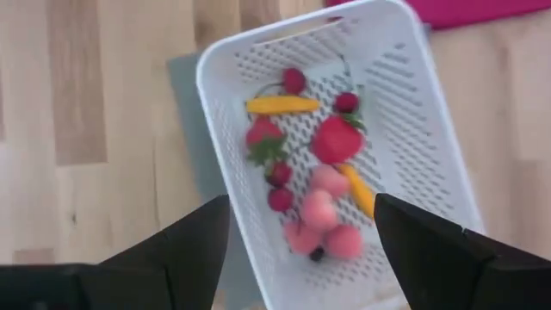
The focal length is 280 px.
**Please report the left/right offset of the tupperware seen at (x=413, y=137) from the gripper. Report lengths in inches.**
3.8 inches right.

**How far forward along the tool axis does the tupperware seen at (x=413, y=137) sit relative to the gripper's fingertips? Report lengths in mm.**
~112 millimeters.

